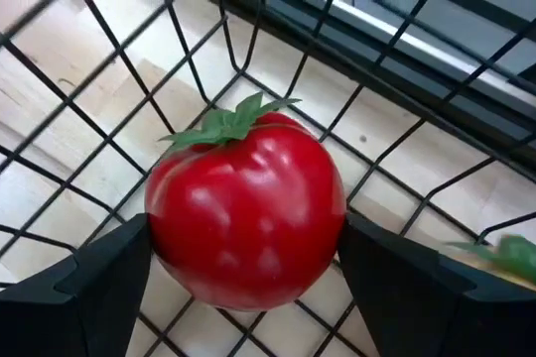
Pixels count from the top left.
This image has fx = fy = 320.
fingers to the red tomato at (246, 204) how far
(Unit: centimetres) My estimate: 2.5 cm.
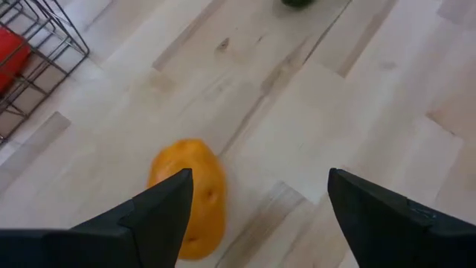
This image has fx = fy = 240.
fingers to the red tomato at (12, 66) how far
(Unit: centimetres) My estimate: 28.7 cm.
